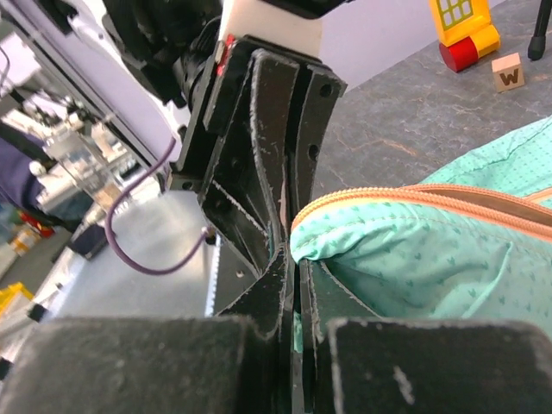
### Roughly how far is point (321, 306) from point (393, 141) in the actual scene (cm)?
Just about 44.6 cm.

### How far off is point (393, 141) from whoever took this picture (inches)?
That's 19.3 in.

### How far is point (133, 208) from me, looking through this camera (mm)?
About 869 mm.

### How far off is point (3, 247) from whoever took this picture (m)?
Point (3, 247) sits about 3.898 m away.

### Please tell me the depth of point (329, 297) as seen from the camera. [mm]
Point (329, 297) sits about 89 mm away.

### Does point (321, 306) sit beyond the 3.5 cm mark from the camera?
yes

